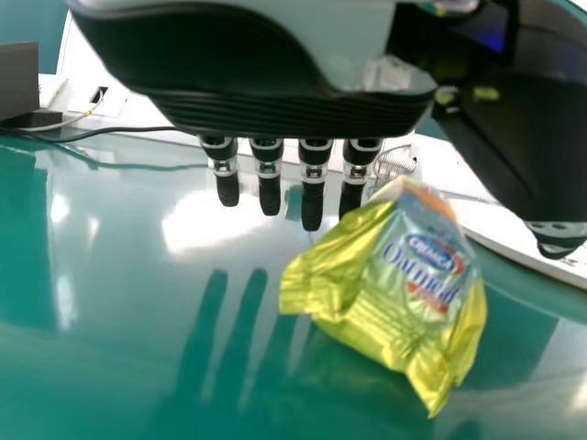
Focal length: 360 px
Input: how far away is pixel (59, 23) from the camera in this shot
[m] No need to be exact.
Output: 0.60
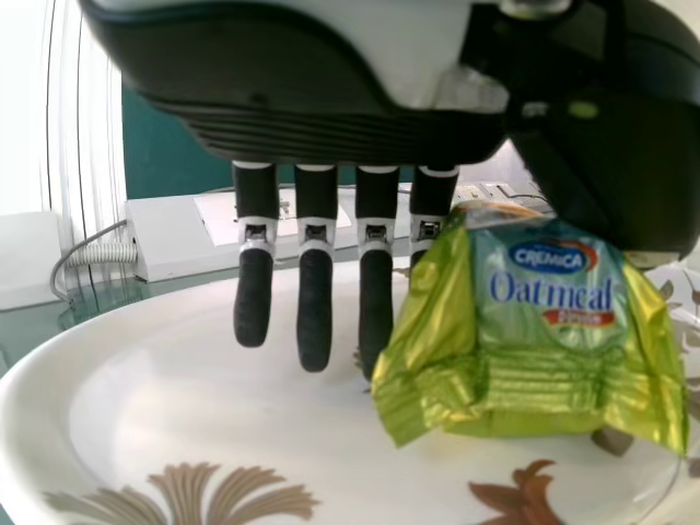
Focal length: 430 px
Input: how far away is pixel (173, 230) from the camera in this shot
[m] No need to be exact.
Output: 0.43
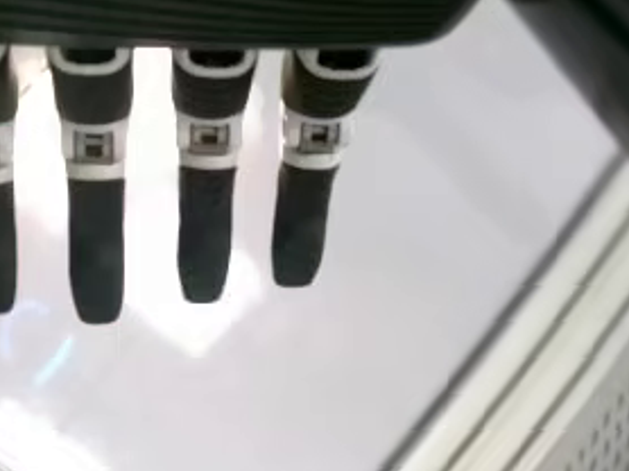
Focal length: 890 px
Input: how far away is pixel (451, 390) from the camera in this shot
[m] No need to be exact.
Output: 0.74
